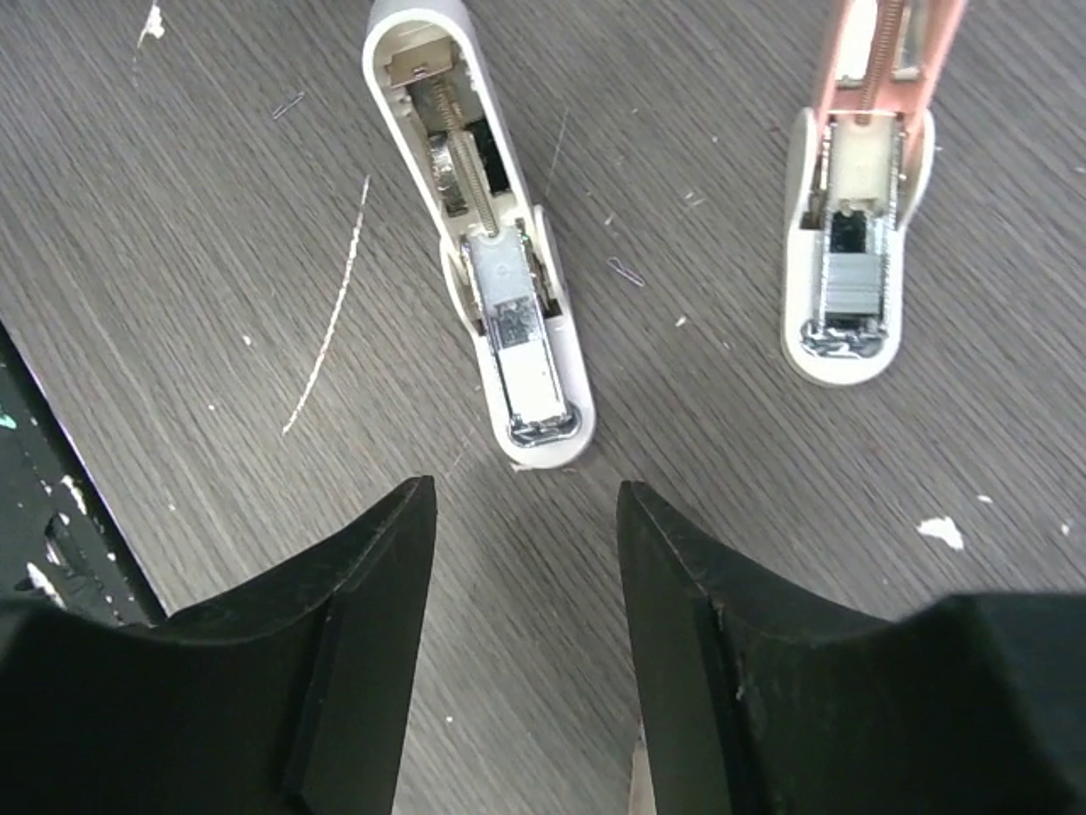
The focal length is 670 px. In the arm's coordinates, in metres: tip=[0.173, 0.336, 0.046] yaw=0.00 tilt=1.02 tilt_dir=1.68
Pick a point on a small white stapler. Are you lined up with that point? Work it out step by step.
Small white stapler: pixel (425, 67)
Going straight down, the gripper lands at: (546, 496)
Error right in the image ~ -0.014 m
Error up in the image ~ 0.082 m
Image right, in the arm's axes = (cos(yaw), sin(yaw)) = (cos(0.00), sin(0.00)) = (1.000, 0.000)
Image up, in the arm's axes = (-sin(yaw), cos(yaw)) = (0.000, 1.000)
Move = error right * image right + error up * image up = -0.014 * (1.000, 0.000) + 0.082 * (0.000, 1.000) = (-0.014, 0.082) m
New position = tip + move = (0.173, 0.336) + (-0.014, 0.082) = (0.159, 0.418) m
Length of the move = sqrt((-0.014)**2 + 0.082**2) = 0.083 m
Lined up (within 0.02 m)? 0.083 >= 0.02, so no
